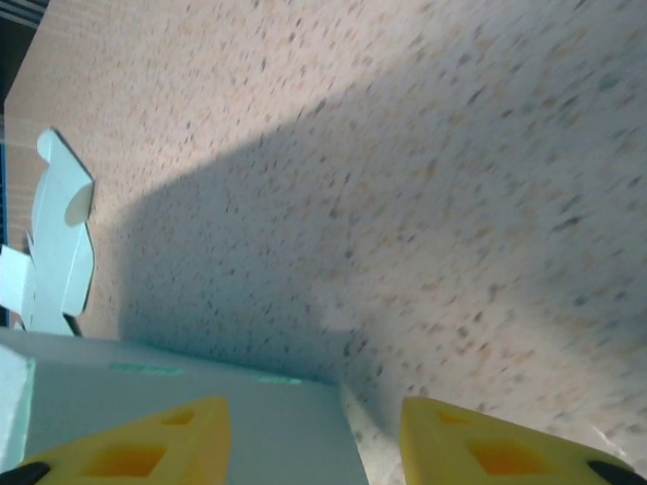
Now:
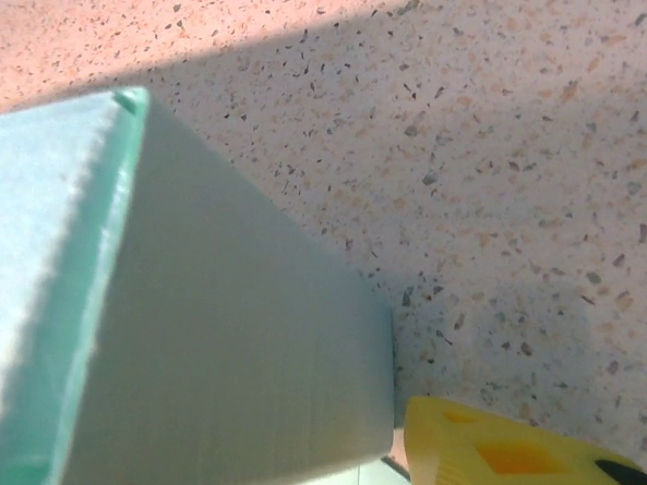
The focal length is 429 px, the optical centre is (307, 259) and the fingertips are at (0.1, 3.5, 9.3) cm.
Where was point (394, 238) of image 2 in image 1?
[333, 303]
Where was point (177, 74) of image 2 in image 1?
[196, 179]
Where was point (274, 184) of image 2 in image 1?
[260, 263]
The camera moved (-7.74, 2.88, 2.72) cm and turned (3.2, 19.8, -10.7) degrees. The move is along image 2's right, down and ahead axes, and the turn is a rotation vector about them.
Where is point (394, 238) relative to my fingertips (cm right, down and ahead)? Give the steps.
Same point in image 1: (333, 303)
Lens distortion: small
Corrected for the turn = (333, 303) rotated by (-3.2, -19.8, 10.7) degrees = (170, 320)
Shift in x = 170 - 394 = -224 px
Pixels from centre = 170 - 307 = -137 px
Depth = (focal length · move right - pixels from centre · move ahead) / shift = (429 · (-7.74) - (-137) · 2.72) / (-224) = (-3320.46 - (-372.64)) / (-224) = -2947.82 / (-224) = 13.2 cm
Right of the camera = (x - centre x) · depth / focal length = (394 - 307) · 13.2 / 429 = 2.7 cm
Down from the camera = (y - centre y) · depth / focal length = (238 - 259) · 13.2 / 429 = -0.6 cm
From the fingertips = (right, down, depth) - fingertips = (2.7, -0.6, 13.2) - (0.1, 3.5, 9.3) = (2.6, -4.1, 3.9) cm
If I closed now, would that point be between the fingertips? no
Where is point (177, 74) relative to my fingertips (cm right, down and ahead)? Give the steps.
Same point in image 1: (196, 179)
Lens distortion: small
Corrected for the turn = (196, 179) rotated by (-3.2, -19.8, 10.7) degrees = (36, 155)
Shift in x = 36 - 177 = -141 px
Pixels from centre = 36 - 307 = -271 px
Depth = (focal length · move right - pixels from centre · move ahead) / shift = (429 · (-7.74) - (-271) · 2.72) / (-141) = (-3320.46 - (-737.12)) / (-141) = -2583.34 / (-141) = 18.3 cm
Right of the camera = (x - centre x) · depth / focal length = (177 - 307) · 18.3 / 429 = -5.5 cm
Down from the camera = (y - centre y) · depth / focal length = (74 - 259) · 18.3 / 429 = -7.9 cm
From the fingertips = (right, down, depth) - fingertips = (-5.5, -7.9, 18.3) - (0.1, 3.5, 9.3) = (-5.6, -11.4, 9.0) cm
If I closed now, would that point be between the fingertips? no
